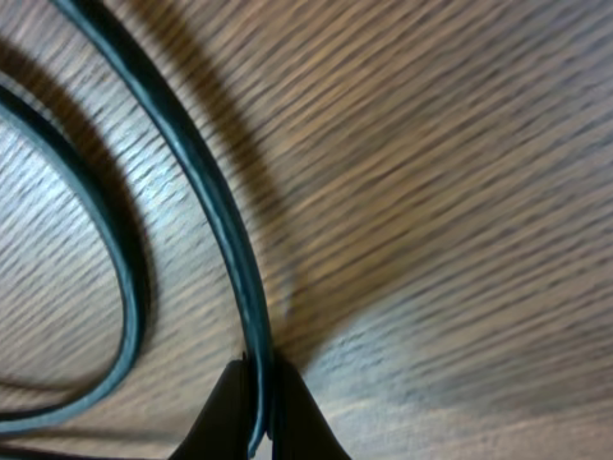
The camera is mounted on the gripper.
[request] What distance separates point (415, 364) from the camera? Answer in m. Tell me briefly.
[reply] Relative to the camera, point (415, 364) sits at a depth of 0.093 m.
[request] i need the depth for point (187, 297)
Answer in m. Tell me briefly.
[reply] Point (187, 297) is at a depth of 0.091 m.
[request] What's the camera depth reading for point (405, 331)? Answer in m. Tell me briefly.
[reply] Along the camera's viewing axis, point (405, 331) is 0.089 m out.
